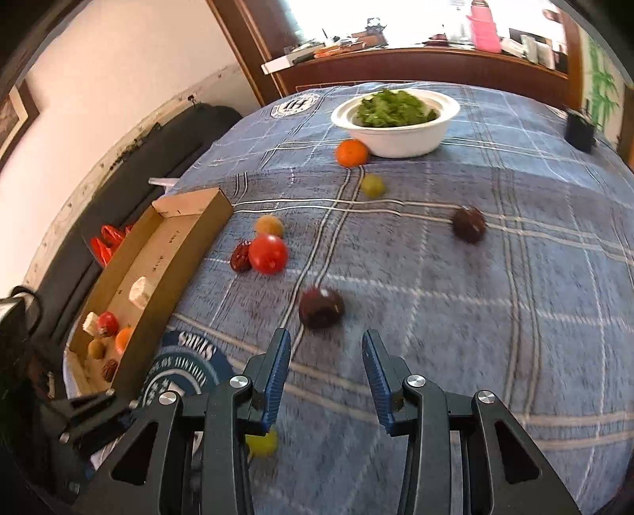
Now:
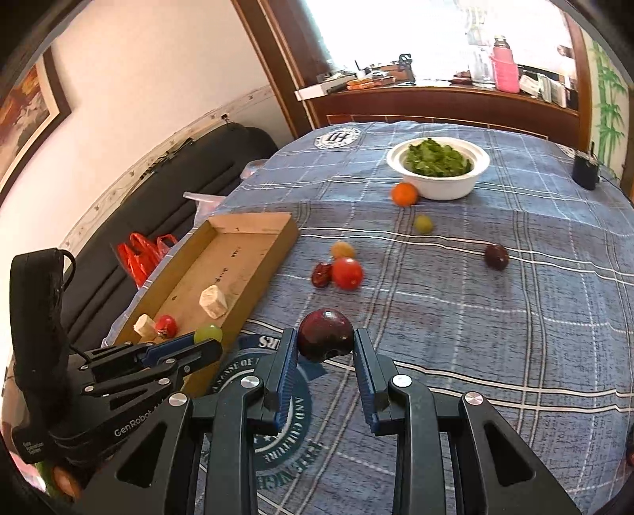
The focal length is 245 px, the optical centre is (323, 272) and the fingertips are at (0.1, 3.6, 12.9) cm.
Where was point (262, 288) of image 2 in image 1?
[186, 275]
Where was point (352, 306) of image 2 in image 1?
[273, 295]
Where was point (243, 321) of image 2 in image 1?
[168, 314]
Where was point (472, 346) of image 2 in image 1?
[427, 353]
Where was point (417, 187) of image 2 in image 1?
[367, 144]
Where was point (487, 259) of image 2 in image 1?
[457, 228]
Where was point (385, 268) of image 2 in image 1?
[317, 244]
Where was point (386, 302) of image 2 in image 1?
[312, 289]
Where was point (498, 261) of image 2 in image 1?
[471, 231]
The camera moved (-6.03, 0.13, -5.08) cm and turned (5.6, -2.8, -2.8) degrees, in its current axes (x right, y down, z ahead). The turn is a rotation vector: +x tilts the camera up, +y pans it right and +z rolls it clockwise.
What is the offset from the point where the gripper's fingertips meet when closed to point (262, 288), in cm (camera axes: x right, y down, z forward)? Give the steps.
Same point in image 1: (186, 275)
Lens distortion: too large to triangulate
Depth ~ 28.4 cm
Right of the camera = (x - centre x) * depth / focal length = (262 - 323) * 28.4 / 245 = -7.1 cm
Down from the camera = (y - centre y) * depth / focal length = (288 - 272) * 28.4 / 245 = 1.9 cm
From the fingertips = (right, down, depth) - fingertips = (-7.1, 1.9, 28.4) - (0.1, 3.6, 12.9) = (-7.2, -1.7, 15.5) cm
Between the fingers? no
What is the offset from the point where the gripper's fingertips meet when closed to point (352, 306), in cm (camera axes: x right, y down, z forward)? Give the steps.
Same point in image 1: (273, 295)
Lens distortion: small
With the camera's turn undone = (273, 295) rotated by (-5.6, 2.8, 2.8) degrees = (283, 317)
Disparity in x = 283 - 352 = -69 px
Pixels from centre = 283 - 323 = -40 px
Depth = (focal length * move right - pixels from centre * move ahead) / disparity = (245 * (-6.03) - (-40) * (-5.08)) / (-69) = (-1477.35 - 203.2) / (-69) = -1680.55 / (-69) = 24.4 cm
Right of the camera = (x - centre x) * depth / focal length = (352 - 323) * 24.4 / 245 = 2.9 cm
Down from the camera = (y - centre y) * depth / focal length = (306 - 272) * 24.4 / 245 = 3.4 cm
From the fingertips = (right, down, depth) - fingertips = (2.9, 3.4, 24.4) - (0.1, 3.6, 12.9) = (2.8, -0.2, 11.5) cm
Between the fingers? no
